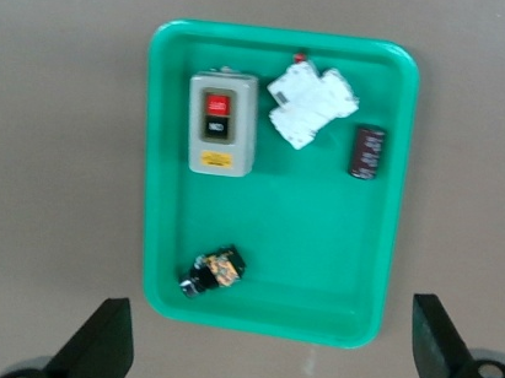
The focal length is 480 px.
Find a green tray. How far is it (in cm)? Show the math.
Pixel: (275, 304)
Endpoints: (145, 163), (400, 199)
Span in pixels = √((400 − 145)² + (199 − 163)²) = 258 px
True span ≈ 26.3 cm
Distance from the camera = focal length × true span / span in pixels = 480 × 26.3 / 258 = 48.9 cm
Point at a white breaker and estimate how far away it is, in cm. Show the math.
Pixel: (307, 102)
Endpoints: (272, 123), (342, 75)
Span in pixels = √((342 − 272)² + (123 − 75)²) = 85 px
True span ≈ 8.1 cm
Distance from the camera = focal length × true span / span in pixels = 480 × 8.1 / 85 = 45.7 cm
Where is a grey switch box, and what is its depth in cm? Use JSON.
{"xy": [221, 125], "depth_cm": 44.9}
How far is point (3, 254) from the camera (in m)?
0.578
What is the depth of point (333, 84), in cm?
44.5
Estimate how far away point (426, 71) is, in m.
0.467
